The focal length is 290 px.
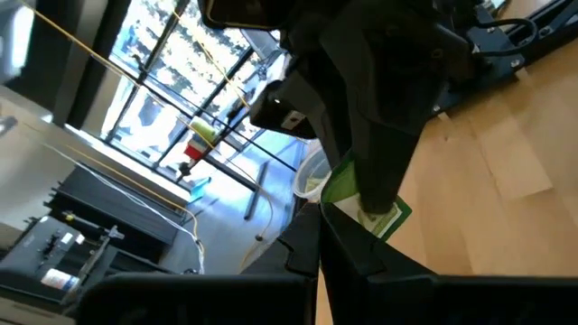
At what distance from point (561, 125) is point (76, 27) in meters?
3.893

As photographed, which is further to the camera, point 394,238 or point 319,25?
point 394,238

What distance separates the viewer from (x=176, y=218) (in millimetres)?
4057

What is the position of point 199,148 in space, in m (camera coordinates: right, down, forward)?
(-0.724, -0.132, 2.294)

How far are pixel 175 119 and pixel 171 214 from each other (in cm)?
133.9

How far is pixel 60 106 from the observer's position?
358.2 centimetres

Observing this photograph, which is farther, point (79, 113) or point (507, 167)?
point (79, 113)

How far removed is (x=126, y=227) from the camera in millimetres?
3570

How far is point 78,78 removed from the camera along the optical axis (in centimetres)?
333.0

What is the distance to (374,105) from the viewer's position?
11.6cm

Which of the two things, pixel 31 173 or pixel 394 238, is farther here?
pixel 31 173

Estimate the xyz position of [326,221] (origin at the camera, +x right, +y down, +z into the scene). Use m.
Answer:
(0.010, 0.017, 0.087)

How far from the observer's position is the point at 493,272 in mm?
283

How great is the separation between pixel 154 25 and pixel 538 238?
11.207 ft

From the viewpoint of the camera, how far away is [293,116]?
20.6 cm

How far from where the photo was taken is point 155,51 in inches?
121.75

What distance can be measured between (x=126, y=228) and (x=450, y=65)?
4089 millimetres

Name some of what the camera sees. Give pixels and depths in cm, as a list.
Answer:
- sachet (388, 217): 12.2 cm
